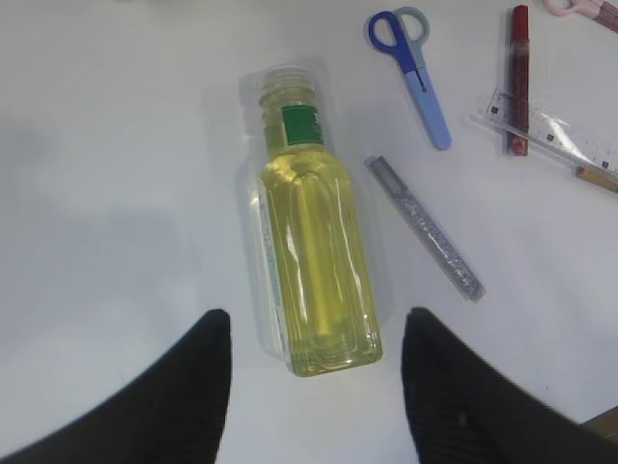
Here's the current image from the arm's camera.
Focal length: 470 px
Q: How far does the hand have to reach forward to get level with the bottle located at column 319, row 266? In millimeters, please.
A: 161 millimeters more.
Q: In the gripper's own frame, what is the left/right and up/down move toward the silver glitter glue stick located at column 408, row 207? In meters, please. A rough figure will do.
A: Shift 0.07 meters to the right and 0.05 meters down.
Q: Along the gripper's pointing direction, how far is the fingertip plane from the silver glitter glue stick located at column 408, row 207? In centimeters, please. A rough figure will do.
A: 23 centimeters more.
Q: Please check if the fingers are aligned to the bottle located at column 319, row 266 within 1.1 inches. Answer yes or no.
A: No
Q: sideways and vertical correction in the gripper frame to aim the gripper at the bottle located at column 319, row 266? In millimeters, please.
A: Aligning the claw with the bottle located at column 319, row 266 in gripper coordinates takes 3 millimeters to the right and 61 millimeters down.
